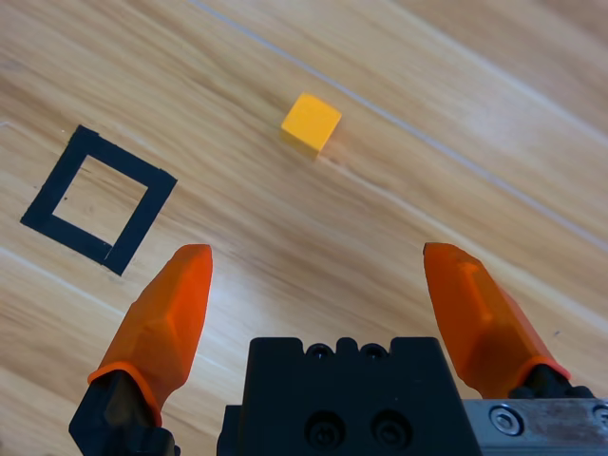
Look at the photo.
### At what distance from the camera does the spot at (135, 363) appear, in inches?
Around 3.5 inches.

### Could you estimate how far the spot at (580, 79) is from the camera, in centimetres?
Estimated at 37.9 centimetres.

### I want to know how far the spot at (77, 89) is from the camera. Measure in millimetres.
Around 339 millimetres.

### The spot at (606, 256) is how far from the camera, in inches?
It's roughly 14.8 inches from the lens.

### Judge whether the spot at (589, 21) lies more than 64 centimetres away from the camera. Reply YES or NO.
NO

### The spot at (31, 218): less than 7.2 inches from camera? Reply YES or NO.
NO

